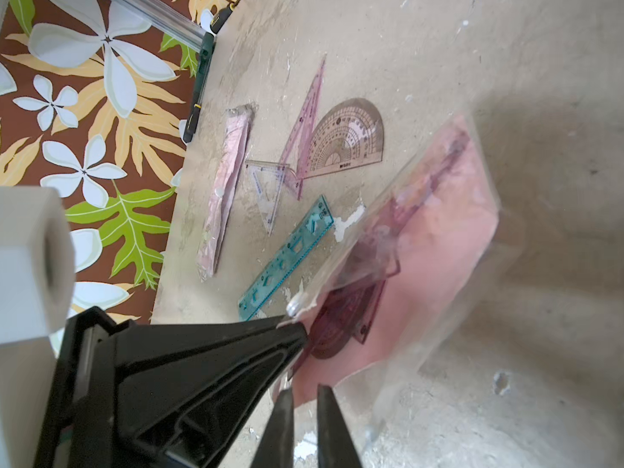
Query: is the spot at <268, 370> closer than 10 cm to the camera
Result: Nope
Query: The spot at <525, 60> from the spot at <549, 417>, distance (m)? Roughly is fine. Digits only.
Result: 0.14
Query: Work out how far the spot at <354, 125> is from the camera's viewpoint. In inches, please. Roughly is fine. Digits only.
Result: 9
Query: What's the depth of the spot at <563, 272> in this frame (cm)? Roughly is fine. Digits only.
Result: 12
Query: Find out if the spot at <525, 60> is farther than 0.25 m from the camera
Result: Nope
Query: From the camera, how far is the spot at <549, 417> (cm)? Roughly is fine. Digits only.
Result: 11
